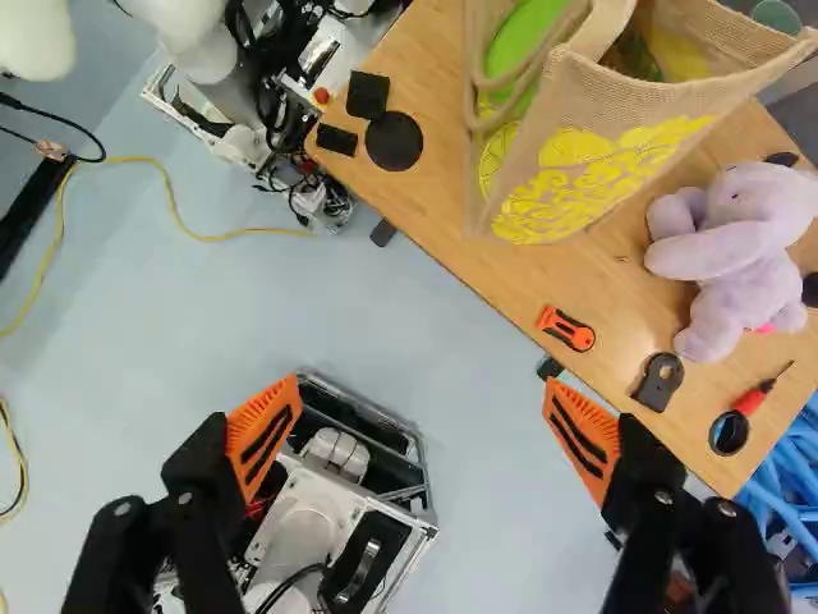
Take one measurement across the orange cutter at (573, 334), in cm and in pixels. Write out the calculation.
Physical span ≈ 11.0 cm
Edges: (540, 316), (593, 345)
Apparent span = √((593 − 540)² + (345 − 316)²) = 60 px
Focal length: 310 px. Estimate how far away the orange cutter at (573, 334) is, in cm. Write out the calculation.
Distance from the camera = focal length × physical span ÷ apparent span = 310 × 11.0 ÷ 60 = 56.8 cm
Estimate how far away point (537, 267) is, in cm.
53.8
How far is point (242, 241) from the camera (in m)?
1.15
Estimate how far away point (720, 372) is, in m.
0.58
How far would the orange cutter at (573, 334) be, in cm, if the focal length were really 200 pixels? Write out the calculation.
Distance from the camera = focal length × physical span ÷ apparent span = 200 × 11.0 ÷ 60 = 36.7 cm
